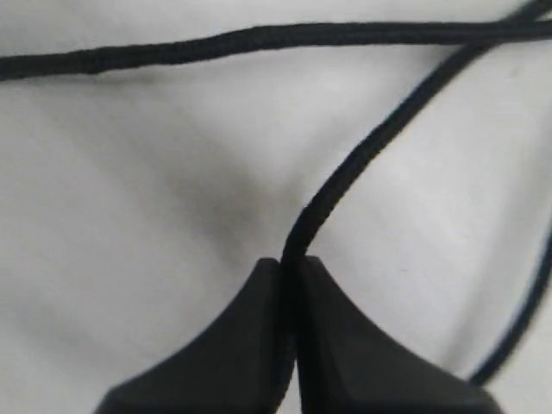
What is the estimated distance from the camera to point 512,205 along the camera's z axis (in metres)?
0.16

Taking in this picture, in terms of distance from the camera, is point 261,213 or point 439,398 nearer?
point 439,398

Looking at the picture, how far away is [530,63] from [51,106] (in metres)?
0.17

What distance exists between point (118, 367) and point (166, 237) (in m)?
0.06

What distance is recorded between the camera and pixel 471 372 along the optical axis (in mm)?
179

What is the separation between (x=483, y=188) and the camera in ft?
0.53

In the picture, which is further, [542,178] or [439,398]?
[542,178]

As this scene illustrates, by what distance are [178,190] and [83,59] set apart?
0.169 ft

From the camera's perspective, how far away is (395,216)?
0.16 meters

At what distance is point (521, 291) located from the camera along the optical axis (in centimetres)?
17.3

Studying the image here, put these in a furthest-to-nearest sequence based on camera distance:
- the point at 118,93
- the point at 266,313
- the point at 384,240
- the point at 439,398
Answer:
1. the point at 384,240
2. the point at 118,93
3. the point at 266,313
4. the point at 439,398

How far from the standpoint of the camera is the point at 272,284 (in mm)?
98

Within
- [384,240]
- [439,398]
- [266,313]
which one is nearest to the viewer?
[439,398]

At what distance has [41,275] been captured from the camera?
154mm

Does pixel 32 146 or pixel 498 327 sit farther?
pixel 498 327

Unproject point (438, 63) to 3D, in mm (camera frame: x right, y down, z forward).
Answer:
(57, -45, 150)

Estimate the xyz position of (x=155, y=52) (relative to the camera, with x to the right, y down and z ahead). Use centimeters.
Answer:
(-3.8, -4.5, 13.7)

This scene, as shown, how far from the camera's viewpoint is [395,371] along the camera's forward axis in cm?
6.3

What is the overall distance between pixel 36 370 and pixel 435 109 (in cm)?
17.6

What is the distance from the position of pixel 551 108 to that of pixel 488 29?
41mm

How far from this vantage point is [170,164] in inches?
5.89

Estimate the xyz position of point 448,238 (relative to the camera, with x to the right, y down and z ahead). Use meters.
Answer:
(0.067, 0.018, 0.165)

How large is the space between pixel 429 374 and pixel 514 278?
13.2 centimetres
